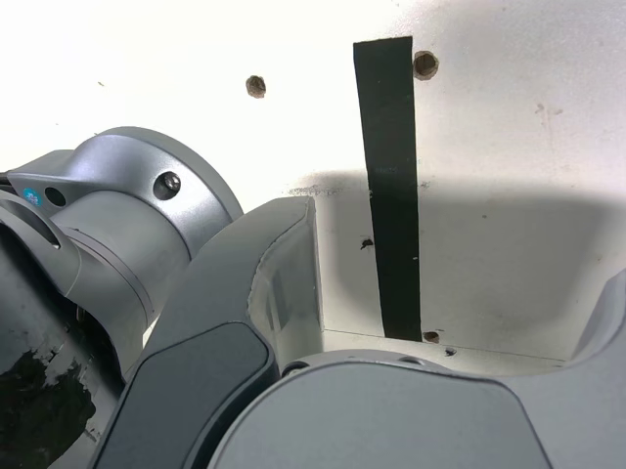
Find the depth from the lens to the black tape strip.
134 millimetres
